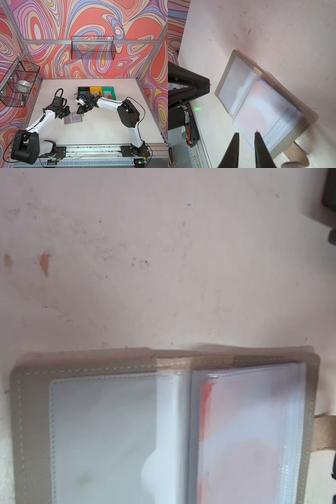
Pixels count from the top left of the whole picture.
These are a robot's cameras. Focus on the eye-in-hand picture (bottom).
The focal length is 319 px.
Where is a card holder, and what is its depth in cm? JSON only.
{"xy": [98, 480], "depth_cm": 14.4}
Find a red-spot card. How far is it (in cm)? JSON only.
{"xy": [245, 464], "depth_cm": 17.4}
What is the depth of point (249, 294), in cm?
16.7
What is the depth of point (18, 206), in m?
0.118
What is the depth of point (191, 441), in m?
0.159
